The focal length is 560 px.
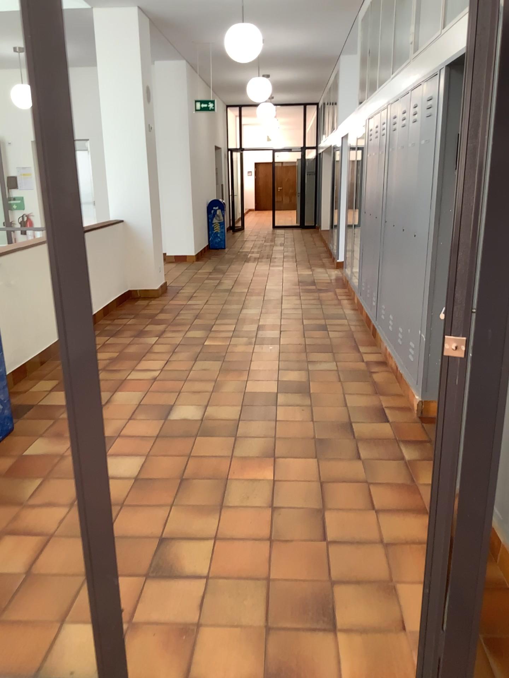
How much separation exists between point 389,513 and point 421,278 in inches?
66.9

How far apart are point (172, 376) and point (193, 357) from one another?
45cm

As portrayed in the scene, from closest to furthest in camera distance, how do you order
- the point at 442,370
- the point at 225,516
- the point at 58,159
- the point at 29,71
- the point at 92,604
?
the point at 29,71
the point at 58,159
the point at 442,370
the point at 92,604
the point at 225,516

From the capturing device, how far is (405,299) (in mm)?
4125

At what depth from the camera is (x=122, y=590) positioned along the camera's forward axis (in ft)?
7.22

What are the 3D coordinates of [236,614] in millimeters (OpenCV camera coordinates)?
(-65, 1047, 2082)

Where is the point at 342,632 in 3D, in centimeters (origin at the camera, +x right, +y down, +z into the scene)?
(31, 107, 199)

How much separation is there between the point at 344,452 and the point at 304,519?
71cm

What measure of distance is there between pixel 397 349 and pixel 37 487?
283 cm

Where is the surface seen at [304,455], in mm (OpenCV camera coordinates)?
(297, 717, 3254)

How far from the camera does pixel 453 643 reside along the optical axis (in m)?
1.61

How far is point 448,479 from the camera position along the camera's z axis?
1429mm

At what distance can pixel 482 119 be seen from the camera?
48.7 inches

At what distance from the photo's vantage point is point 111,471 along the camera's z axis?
10.3 ft

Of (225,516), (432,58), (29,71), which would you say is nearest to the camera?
(29,71)

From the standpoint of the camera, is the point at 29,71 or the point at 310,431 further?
the point at 310,431

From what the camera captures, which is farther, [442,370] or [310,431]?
[310,431]

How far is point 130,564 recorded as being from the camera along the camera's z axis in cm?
236

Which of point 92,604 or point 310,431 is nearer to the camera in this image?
point 92,604

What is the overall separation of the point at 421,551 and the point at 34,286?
3731 mm

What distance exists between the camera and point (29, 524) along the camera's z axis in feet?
8.74

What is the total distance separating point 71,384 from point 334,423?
2.53 meters

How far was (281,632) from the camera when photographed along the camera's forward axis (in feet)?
6.54
